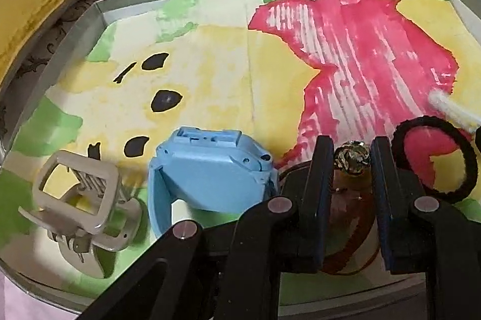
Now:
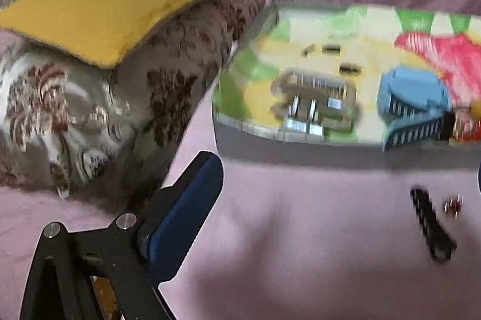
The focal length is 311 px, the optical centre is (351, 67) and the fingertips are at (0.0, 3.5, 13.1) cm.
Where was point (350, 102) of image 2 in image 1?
[106, 211]
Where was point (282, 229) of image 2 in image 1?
out of view
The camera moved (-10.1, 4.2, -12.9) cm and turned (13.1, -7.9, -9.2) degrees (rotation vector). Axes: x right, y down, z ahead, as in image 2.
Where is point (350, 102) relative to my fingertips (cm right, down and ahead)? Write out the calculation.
Same point in image 1: (106, 211)
Lens distortion: too large to triangulate
Depth by eye ≈ 21.4 cm
Right of the camera = (x − centre x) × depth ÷ focal length = (350 − 351) × 21.4 ÷ 311 = -0.1 cm
Down from the camera = (y − centre y) × depth ÷ focal length = (102 − 67) × 21.4 ÷ 311 = 2.4 cm
From the fingertips = (right, down, depth) − fingertips = (-0.1, 2.4, 21.4) − (0.0, 3.5, 13.1) = (-0.1, -1.1, 8.3) cm
Between the fingers? no
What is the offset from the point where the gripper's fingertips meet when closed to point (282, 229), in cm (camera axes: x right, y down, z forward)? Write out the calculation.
Same point in image 1: out of view, so can't triangulate
Depth by eye ≈ 15.3 cm
Right of the camera ≈ -3.8 cm
Down from the camera ≈ 9.0 cm
From the fingertips = (right, down, depth) − fingertips = (-3.8, 9.0, 15.3) − (0.0, 3.5, 13.1) = (-3.8, 5.5, 2.2) cm
Between the fingers? no
